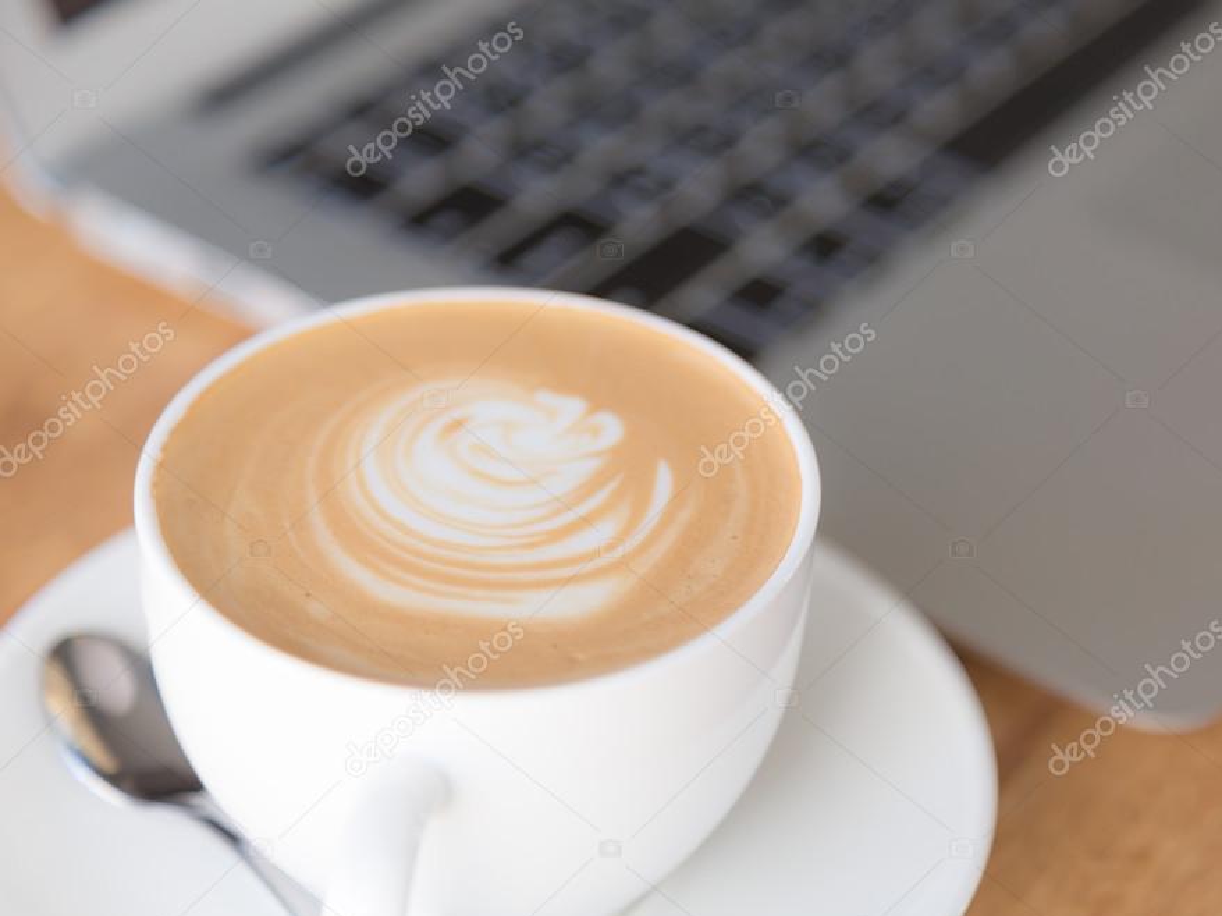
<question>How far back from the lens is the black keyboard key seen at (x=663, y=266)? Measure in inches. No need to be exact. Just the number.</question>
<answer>19</answer>
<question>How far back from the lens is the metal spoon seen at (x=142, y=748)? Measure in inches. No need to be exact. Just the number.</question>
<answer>15</answer>
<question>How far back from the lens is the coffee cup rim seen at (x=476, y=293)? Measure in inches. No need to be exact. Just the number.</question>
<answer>15</answer>
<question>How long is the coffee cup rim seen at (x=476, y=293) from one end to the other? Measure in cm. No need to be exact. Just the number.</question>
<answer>10</answer>
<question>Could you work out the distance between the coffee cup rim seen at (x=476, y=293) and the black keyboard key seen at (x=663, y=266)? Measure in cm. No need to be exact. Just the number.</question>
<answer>9</answer>
